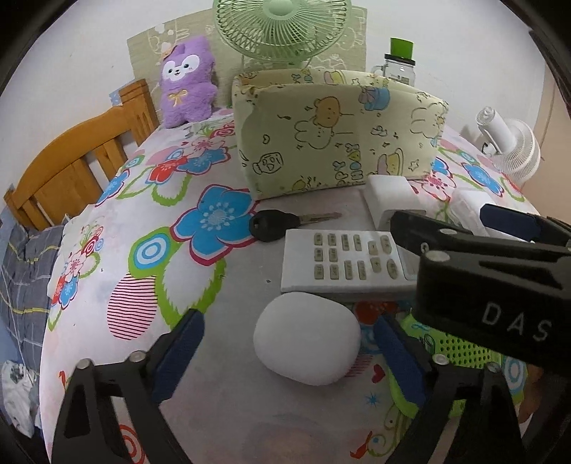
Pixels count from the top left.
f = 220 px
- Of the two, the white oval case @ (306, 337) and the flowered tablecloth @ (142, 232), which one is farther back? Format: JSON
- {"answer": "flowered tablecloth"}
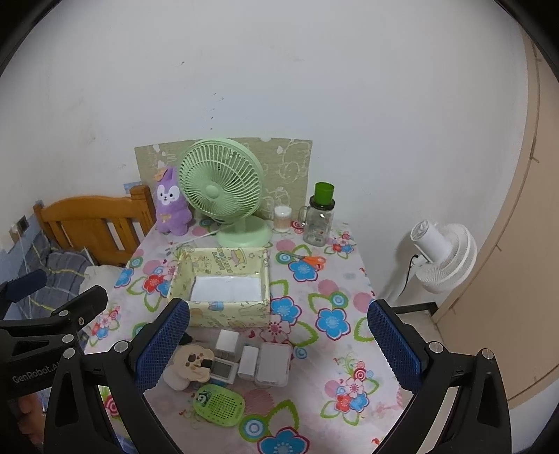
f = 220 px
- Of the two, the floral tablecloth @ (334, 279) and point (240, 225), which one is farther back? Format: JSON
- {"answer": "point (240, 225)"}
